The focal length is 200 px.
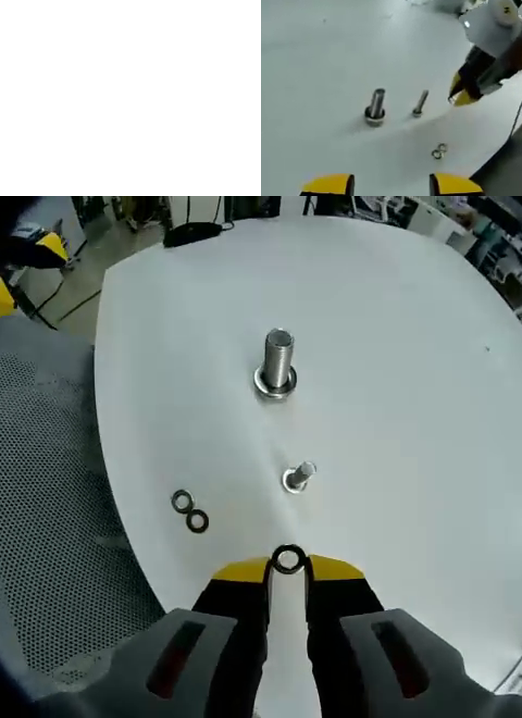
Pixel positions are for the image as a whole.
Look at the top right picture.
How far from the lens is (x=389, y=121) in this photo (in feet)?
1.179

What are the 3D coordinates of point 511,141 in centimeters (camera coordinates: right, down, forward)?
(26.9, 10.2, 38.5)

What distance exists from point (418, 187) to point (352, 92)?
21.7cm

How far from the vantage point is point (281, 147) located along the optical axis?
10.63 inches

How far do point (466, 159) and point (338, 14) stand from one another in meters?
0.602

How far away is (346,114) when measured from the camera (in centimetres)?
34.7

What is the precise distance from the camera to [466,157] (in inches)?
13.14

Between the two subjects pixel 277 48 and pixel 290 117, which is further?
pixel 277 48

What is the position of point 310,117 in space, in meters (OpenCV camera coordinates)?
(-0.139, 0.035, 0.324)

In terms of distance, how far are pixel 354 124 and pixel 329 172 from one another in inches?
3.90

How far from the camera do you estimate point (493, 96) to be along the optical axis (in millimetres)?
492

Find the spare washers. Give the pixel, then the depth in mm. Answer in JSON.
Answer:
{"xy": [438, 153], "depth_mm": 329}

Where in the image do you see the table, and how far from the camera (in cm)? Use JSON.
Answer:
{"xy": [281, 45], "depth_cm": 44.9}

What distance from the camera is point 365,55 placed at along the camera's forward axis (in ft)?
1.617

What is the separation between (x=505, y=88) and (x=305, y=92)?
0.546 meters

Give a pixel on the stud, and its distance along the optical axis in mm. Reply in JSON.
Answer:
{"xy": [420, 103], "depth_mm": 361}

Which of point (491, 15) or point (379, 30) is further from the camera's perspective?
point (379, 30)

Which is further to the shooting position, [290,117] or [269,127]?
[290,117]

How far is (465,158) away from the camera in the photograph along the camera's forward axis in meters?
0.331

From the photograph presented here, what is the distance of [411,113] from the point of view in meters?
0.385
